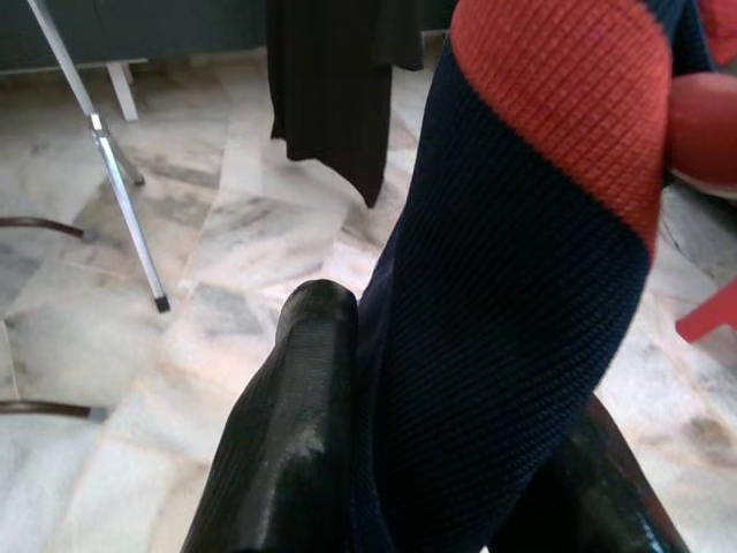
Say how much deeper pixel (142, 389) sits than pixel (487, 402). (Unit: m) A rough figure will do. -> Pixel (142, 389) is 0.76 meters farther back.
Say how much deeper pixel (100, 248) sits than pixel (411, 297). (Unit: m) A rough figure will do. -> Pixel (100, 248) is 0.96 meters farther back.
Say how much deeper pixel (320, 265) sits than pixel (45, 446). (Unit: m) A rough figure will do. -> Pixel (320, 265) is 0.30 meters farther back.
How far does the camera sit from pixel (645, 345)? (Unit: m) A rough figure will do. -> The camera is 0.99 meters from pixel (645, 345).
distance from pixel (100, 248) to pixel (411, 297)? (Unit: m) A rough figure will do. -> Roughly 1.14 meters.
